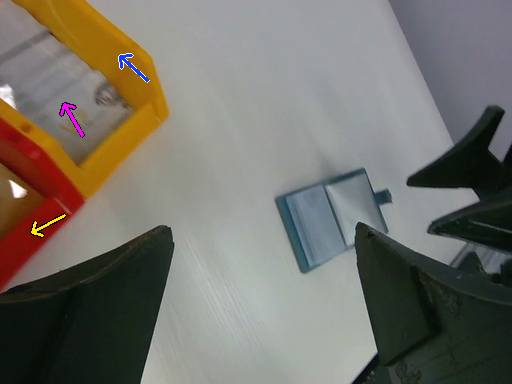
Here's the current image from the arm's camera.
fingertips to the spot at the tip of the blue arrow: 22.7 cm.
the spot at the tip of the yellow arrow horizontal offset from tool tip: 16.8 cm left.
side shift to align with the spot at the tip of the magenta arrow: 17.7 cm left.
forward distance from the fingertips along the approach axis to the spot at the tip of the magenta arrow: 15.4 cm.
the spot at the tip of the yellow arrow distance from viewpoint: 22.6 cm.
